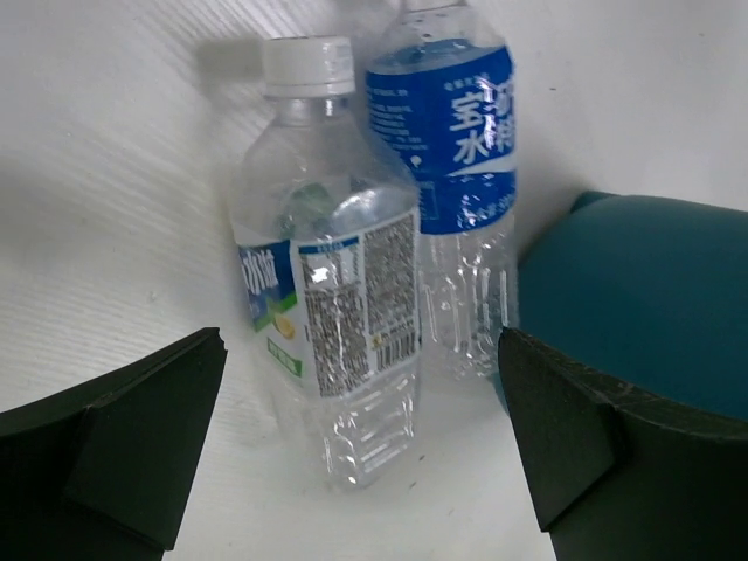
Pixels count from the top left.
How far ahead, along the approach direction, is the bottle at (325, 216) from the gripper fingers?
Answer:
Measured along the approach axis, the fingertips are short of the bottle at (325, 216) by 2.7cm.
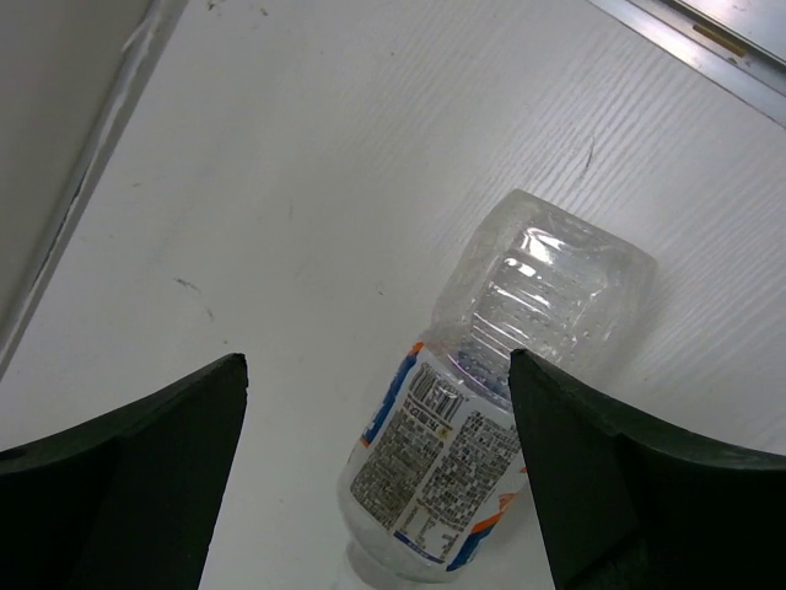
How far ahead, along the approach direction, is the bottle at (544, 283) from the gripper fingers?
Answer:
Measured along the approach axis, the fingertips are short of the bottle at (544, 283) by 2.8cm.
